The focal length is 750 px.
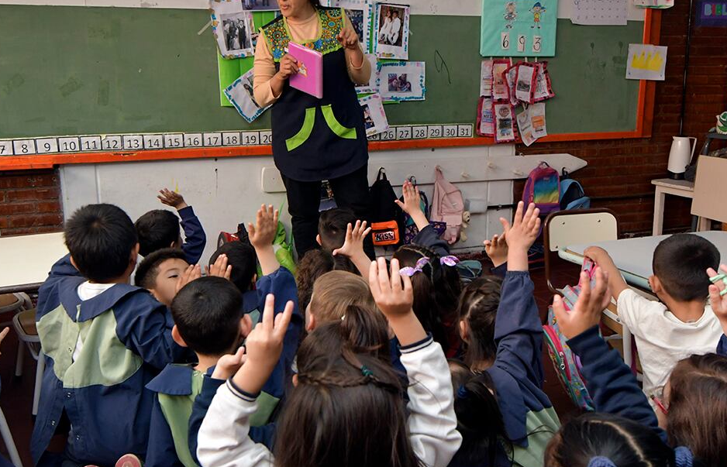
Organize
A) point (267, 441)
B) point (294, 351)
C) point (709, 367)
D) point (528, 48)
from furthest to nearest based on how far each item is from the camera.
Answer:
point (528, 48) → point (294, 351) → point (267, 441) → point (709, 367)

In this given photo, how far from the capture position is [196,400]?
1.70m

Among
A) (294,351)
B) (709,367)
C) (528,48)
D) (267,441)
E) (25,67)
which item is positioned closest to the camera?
(709,367)

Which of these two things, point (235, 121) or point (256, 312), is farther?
point (235, 121)

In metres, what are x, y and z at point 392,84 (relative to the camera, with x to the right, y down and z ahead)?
(0.18, -0.95, 4.86)

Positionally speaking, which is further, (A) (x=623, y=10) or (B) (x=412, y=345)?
(A) (x=623, y=10)

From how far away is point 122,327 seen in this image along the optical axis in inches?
84.6

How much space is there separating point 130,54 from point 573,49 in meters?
2.99

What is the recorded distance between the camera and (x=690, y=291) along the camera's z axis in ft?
7.12

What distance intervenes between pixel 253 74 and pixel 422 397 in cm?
297

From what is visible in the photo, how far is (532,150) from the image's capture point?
17.6 feet

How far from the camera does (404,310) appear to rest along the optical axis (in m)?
1.41

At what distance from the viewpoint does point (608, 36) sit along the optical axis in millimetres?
5412

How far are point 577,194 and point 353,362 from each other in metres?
4.38

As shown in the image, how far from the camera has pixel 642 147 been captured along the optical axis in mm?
5749

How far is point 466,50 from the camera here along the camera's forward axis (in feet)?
16.5

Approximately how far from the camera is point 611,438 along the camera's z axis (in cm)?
116

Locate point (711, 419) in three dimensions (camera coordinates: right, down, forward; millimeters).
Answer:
(616, 330, 1340)

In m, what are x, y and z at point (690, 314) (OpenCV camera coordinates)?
(0.93, 0.23, 2.17)

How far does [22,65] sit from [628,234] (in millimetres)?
4382

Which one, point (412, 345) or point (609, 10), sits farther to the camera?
point (609, 10)

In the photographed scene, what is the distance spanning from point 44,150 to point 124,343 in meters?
2.34

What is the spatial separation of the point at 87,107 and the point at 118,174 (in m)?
0.41
